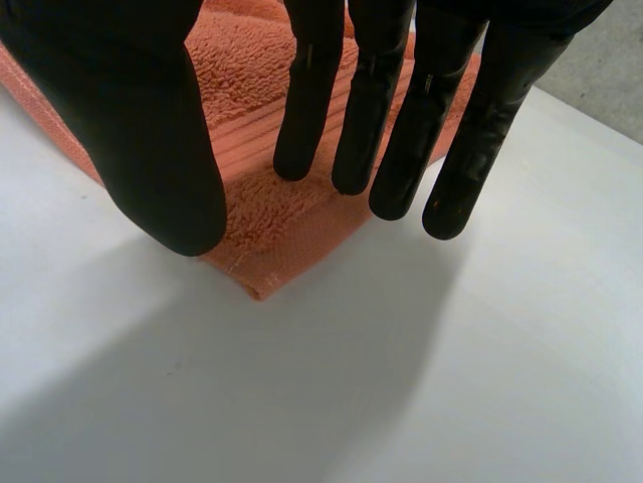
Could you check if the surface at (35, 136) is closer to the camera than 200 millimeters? yes
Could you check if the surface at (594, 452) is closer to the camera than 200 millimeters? yes
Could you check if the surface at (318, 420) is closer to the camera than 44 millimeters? no
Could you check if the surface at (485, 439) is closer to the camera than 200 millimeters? yes
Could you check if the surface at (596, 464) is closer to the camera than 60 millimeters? no
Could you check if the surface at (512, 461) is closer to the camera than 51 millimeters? no
